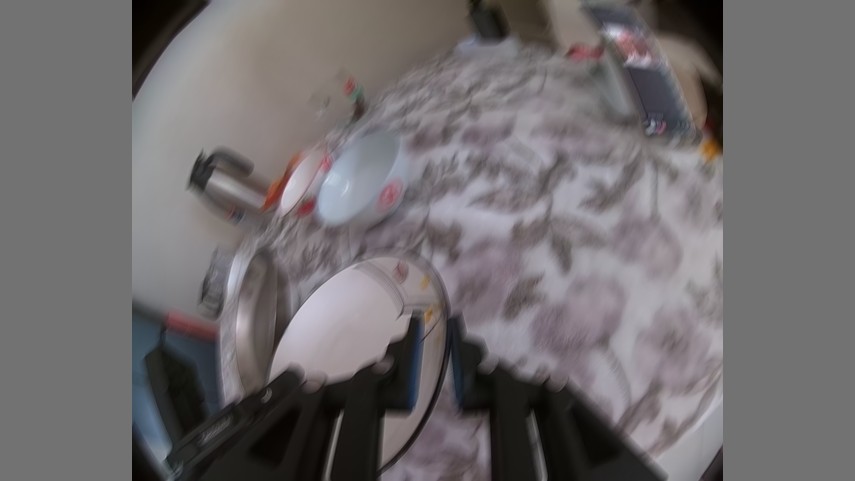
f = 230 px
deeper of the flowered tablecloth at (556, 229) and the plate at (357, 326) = The plate.
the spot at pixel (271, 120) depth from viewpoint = 0.38 m.
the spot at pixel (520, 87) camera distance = 0.20 m.
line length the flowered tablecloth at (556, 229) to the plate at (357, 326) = 0.18 m.
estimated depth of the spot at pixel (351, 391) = 0.06 m.
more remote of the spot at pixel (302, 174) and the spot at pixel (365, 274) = The spot at pixel (302, 174).
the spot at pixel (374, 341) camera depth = 0.17 m.
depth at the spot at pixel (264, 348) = 0.25 m.
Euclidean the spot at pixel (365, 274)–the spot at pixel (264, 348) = 0.23 m.
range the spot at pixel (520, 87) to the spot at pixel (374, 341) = 0.32 m.
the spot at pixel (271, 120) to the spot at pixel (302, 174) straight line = 0.30 m.
